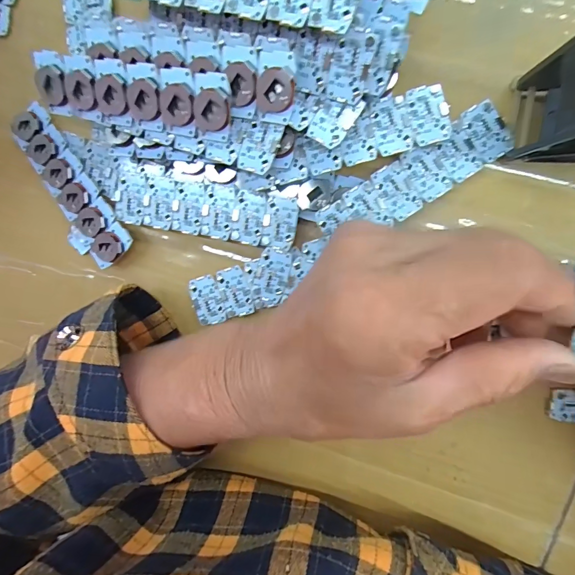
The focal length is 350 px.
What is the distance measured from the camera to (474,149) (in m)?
0.19

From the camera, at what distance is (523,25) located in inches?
7.13

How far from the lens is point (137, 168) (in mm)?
214

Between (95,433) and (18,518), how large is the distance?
0.07 meters

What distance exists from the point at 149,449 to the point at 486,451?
0.18 m

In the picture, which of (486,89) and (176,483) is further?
(176,483)

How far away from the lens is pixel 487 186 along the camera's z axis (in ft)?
0.63

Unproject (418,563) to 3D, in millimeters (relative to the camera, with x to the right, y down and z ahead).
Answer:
(62, 131, 169)

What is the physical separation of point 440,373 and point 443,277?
4.2cm

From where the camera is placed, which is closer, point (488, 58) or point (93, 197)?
point (488, 58)

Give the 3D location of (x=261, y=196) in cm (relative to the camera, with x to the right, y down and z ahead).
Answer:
(-1.5, -5.1, 19.8)

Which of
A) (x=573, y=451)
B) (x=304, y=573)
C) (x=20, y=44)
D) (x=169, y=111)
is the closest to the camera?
(x=304, y=573)

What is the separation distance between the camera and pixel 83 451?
16.2 cm

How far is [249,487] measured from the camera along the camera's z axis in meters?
0.21

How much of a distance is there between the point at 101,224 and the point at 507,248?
0.675 feet

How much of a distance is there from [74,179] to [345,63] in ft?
0.55

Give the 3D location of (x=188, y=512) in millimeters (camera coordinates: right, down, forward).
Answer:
(-57, 129, 204)

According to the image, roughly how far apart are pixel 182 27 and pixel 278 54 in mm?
49

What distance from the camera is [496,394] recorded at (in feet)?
0.40

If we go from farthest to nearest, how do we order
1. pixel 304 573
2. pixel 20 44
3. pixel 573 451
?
pixel 20 44 → pixel 573 451 → pixel 304 573

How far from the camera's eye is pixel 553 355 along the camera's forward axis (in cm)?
12.2

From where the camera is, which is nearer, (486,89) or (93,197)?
(486,89)

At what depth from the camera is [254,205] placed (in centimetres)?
20.0
